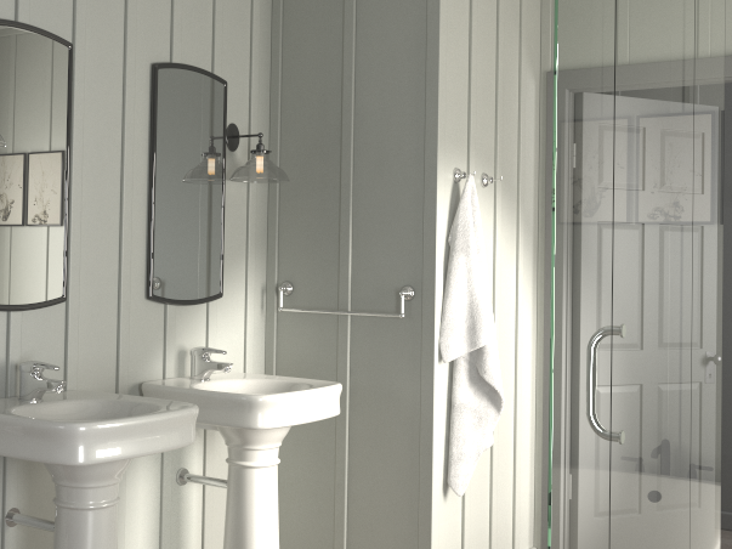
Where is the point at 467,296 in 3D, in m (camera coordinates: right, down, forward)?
(0.38, 0.08, 4.04)

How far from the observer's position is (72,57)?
336 cm

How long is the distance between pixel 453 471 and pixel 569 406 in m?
2.33

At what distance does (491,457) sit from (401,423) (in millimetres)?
576

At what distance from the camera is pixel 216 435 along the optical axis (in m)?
4.09

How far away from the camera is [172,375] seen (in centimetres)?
384

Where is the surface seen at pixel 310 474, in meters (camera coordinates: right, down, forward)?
(-0.22, 0.79, 4.26)

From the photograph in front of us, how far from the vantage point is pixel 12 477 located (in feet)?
10.5

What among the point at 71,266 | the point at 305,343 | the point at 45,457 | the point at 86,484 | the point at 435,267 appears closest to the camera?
the point at 45,457

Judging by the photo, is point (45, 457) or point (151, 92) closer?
point (45, 457)

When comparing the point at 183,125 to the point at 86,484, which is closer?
the point at 86,484

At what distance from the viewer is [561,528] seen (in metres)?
1.80

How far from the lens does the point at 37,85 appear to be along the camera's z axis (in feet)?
10.6

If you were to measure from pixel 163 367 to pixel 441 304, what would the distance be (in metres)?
1.05

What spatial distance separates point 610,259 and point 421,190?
2278 mm

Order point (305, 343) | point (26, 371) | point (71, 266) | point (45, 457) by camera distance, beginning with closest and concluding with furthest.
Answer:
1. point (45, 457)
2. point (26, 371)
3. point (71, 266)
4. point (305, 343)

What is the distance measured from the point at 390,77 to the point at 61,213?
55.5 inches

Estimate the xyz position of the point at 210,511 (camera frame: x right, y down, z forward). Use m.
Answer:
(-0.59, 0.90, 4.06)

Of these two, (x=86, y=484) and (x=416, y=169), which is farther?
(x=416, y=169)

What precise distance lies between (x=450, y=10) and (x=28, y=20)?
5.33ft

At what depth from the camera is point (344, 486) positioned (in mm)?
4170

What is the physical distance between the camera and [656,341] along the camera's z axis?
173 cm

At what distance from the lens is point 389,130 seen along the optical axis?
13.4 feet
